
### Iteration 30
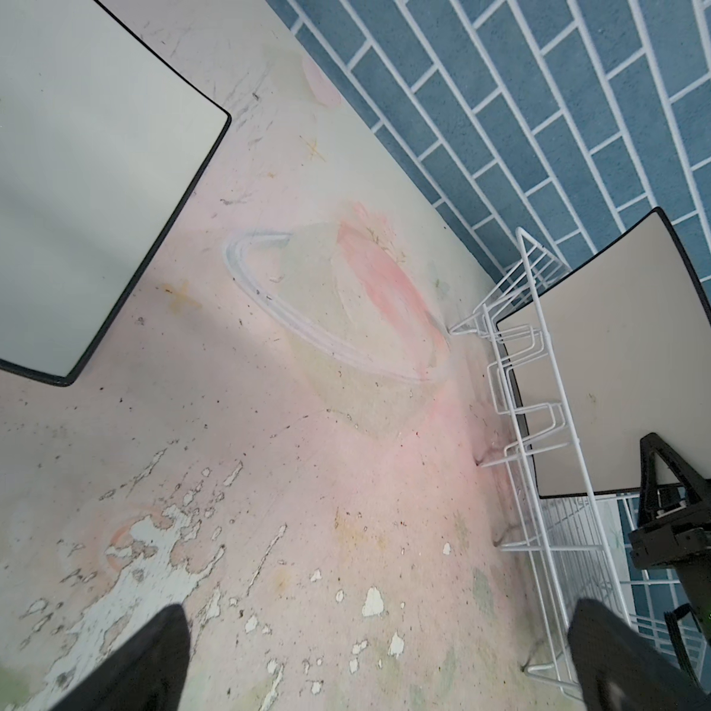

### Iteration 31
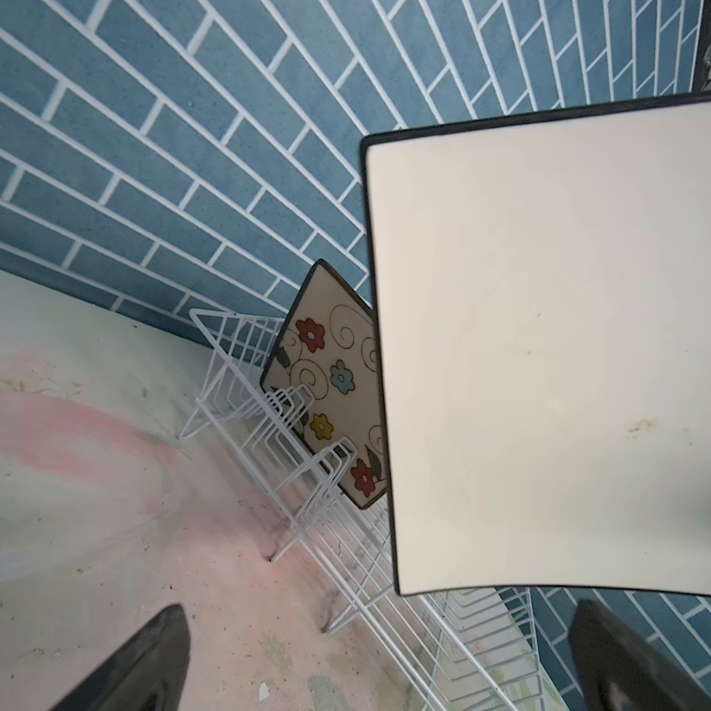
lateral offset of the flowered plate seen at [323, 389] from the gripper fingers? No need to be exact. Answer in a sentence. To be in line with the flowered plate seen at [323, 389], the fingertips should slide 6 centimetres to the left.
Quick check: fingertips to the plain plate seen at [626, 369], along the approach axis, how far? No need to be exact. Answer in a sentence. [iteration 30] The axial distance from the jaws to the plain plate seen at [626, 369] is 28 centimetres.
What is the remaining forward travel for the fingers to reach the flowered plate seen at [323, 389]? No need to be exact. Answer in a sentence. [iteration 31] In the gripper's forward direction, the gap from the tips to the flowered plate seen at [323, 389] measures 37 centimetres.
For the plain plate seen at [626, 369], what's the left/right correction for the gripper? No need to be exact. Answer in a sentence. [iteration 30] Taken left-right from the claw, the plain plate seen at [626, 369] is located 24 centimetres to the right.
